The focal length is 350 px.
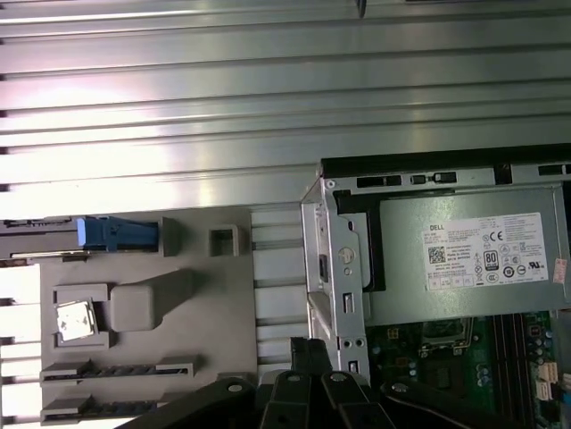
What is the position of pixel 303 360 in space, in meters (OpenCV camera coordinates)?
(0.007, 0.054, 0.135)

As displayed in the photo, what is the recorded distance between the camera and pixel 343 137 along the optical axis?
0.38 m

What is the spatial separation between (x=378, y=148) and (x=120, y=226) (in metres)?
0.27

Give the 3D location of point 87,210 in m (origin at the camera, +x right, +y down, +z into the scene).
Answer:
(-0.208, -0.009, 0.369)

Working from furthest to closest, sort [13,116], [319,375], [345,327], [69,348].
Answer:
[13,116], [69,348], [345,327], [319,375]

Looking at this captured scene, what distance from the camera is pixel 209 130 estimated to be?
1.237 feet

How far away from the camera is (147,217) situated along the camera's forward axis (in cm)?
36.7

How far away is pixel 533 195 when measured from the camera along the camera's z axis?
21.9 centimetres

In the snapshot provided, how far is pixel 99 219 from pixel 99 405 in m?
0.24

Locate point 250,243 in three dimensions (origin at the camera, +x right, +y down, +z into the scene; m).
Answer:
(-0.037, 0.025, 0.367)

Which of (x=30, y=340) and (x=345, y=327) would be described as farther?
(x=30, y=340)

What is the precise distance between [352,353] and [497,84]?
0.36 metres

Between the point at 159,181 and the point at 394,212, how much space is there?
0.843 feet

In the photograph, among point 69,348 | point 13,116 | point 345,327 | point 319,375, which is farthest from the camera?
point 13,116

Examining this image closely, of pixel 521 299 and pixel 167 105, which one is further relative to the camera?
pixel 167 105

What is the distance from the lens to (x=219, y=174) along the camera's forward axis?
0.38 meters

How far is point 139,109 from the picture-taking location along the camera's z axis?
0.38 metres

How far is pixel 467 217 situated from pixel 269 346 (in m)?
0.24

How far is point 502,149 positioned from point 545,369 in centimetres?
26.5

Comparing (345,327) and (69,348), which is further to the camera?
(69,348)

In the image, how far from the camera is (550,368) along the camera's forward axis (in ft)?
1.13

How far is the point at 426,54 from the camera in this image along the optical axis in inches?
15.28

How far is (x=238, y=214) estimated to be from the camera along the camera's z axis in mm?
369
